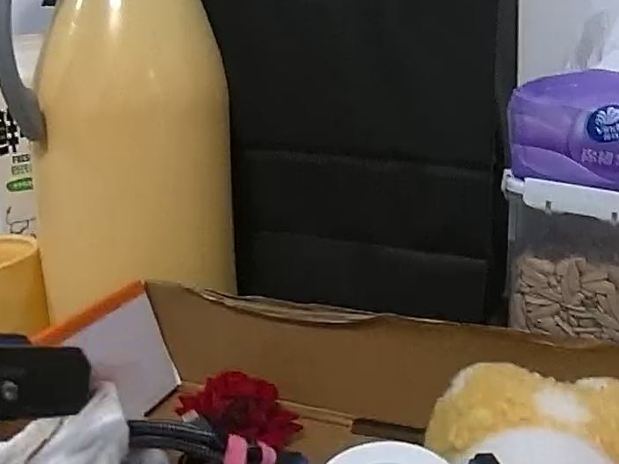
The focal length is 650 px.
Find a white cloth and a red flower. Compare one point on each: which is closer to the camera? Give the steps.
White cloth: pixel (59, 462), depth ≈ 18.7 cm
Red flower: pixel (238, 403), depth ≈ 30.6 cm
Comparison: 18.7 < 30.6
Answer: white cloth
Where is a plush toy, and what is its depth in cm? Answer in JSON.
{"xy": [594, 439], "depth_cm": 19.9}
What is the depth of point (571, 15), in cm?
46.5
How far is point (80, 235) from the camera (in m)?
0.366
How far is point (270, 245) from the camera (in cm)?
49.6
